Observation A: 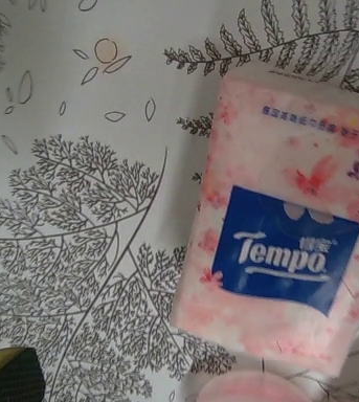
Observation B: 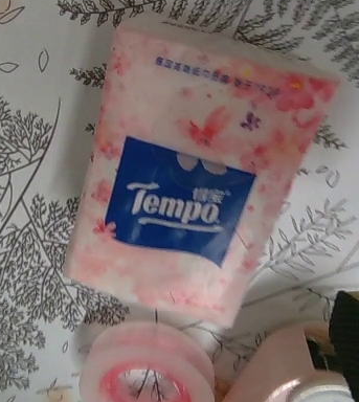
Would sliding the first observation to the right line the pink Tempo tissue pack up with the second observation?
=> No
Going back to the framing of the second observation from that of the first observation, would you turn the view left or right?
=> Right
